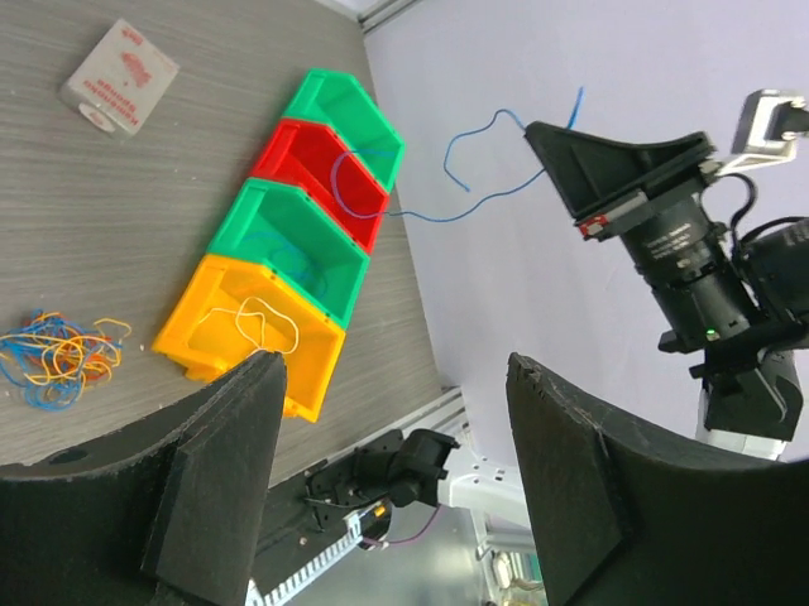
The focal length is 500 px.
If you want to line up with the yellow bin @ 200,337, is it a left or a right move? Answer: left
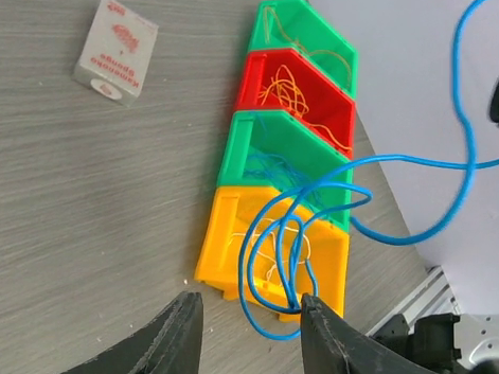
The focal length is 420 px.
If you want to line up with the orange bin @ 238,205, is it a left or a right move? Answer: left
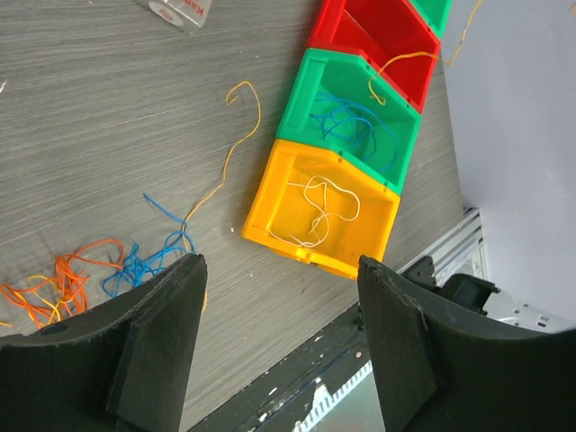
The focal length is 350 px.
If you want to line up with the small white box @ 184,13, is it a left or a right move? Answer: left
